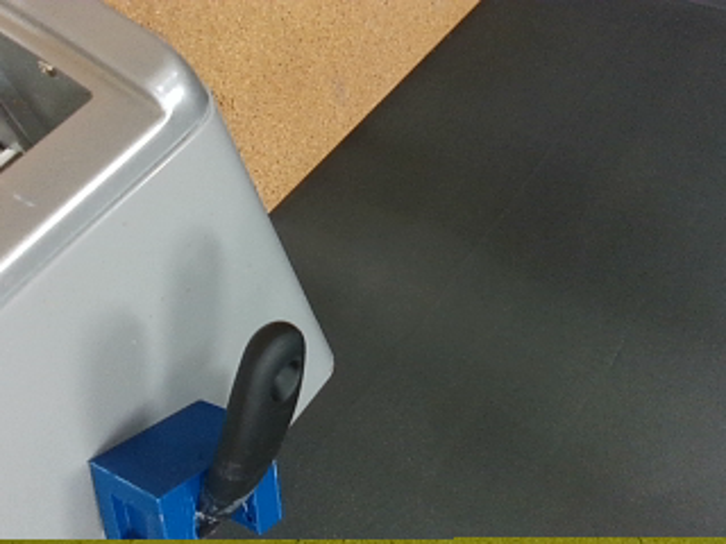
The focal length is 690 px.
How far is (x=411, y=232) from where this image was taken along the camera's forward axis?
62.2 centimetres

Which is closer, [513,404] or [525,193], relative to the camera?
[513,404]

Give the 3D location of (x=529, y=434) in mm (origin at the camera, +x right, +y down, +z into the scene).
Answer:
(109, 115, 486)

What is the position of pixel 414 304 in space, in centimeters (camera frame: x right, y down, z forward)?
(3.3, 3.0, 57.3)

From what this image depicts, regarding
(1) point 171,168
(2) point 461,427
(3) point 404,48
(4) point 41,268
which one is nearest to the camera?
(4) point 41,268

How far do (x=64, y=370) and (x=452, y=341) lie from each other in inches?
14.29

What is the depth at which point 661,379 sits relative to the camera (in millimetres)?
495

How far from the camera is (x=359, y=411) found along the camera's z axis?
52.0cm

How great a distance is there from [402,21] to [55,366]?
1.884 ft

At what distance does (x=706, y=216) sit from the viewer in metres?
0.577

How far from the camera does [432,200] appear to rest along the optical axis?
642 mm

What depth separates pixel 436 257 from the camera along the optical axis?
600mm

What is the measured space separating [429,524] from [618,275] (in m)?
0.247

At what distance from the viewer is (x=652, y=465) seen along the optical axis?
459mm

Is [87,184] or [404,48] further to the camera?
[404,48]

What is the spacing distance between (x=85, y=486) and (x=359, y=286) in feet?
1.197

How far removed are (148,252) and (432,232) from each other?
411mm

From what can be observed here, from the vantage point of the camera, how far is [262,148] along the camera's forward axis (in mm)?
616

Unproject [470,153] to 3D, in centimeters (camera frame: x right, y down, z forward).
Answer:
(9.4, -11.2, 67.2)

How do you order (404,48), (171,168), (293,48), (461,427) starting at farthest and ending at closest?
(404,48) → (293,48) → (461,427) → (171,168)

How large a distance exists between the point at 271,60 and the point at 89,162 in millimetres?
402

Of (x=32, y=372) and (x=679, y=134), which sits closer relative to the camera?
(x=32, y=372)

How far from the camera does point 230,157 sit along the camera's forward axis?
0.793 ft
